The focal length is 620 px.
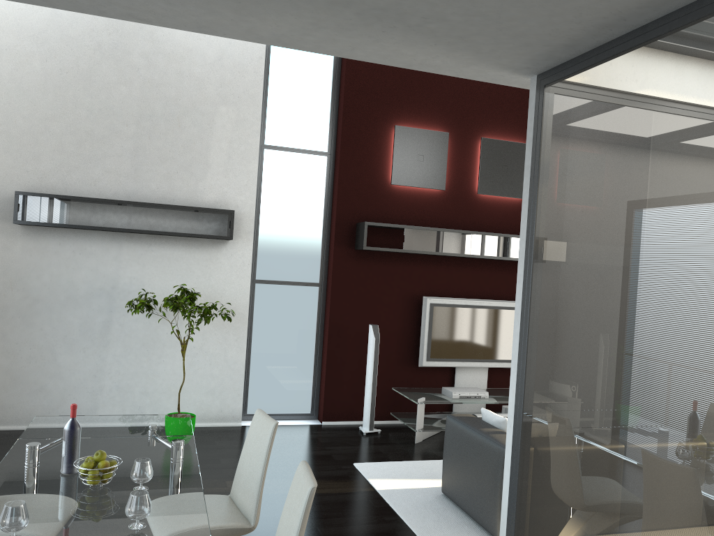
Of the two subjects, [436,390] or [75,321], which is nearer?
[75,321]

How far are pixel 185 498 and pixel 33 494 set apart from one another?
0.64 m

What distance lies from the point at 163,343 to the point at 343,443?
6.94ft

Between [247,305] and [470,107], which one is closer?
[247,305]

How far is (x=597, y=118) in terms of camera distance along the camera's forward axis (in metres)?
2.33

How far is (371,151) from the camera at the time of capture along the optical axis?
276 inches

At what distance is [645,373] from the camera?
2.02 m

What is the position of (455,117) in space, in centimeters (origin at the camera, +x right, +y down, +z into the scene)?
(117, -178, 733)

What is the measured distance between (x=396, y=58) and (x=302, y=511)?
73.6 inches

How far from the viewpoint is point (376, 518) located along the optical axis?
4.46m

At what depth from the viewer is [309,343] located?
7083 millimetres

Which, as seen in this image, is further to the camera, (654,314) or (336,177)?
(336,177)

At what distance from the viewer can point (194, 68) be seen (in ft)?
21.1

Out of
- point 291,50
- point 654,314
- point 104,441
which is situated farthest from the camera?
point 291,50

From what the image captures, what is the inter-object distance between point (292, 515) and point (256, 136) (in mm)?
4900

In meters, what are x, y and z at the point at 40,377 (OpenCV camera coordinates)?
(-3.10, 1.08, 6.06)

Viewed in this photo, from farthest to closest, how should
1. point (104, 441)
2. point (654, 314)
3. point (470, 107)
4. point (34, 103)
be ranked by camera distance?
point (470, 107), point (34, 103), point (104, 441), point (654, 314)

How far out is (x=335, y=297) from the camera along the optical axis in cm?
694

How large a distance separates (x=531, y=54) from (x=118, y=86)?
4.94 m

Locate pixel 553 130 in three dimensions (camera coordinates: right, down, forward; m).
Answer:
(0.82, -0.57, 2.59)

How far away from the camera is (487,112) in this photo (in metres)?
7.45

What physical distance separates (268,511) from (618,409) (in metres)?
3.06

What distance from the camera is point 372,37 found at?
240 centimetres
